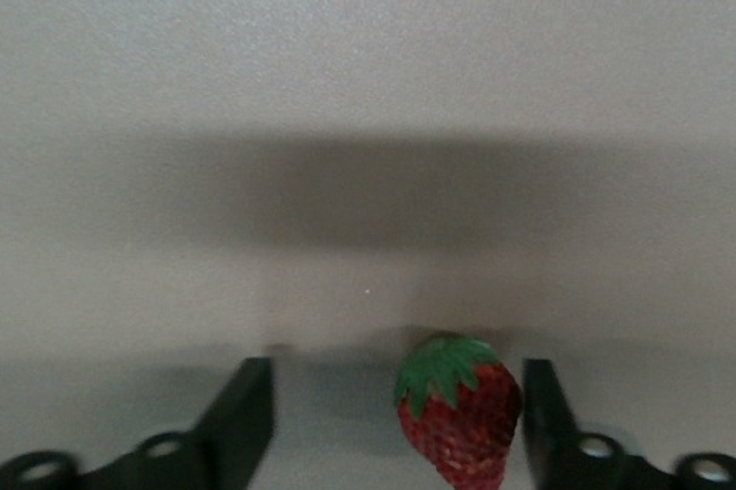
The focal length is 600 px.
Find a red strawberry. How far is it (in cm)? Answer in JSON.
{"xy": [458, 400], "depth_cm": 13.8}
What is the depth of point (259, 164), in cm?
14.9
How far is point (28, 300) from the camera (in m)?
0.15
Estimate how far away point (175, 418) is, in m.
0.16
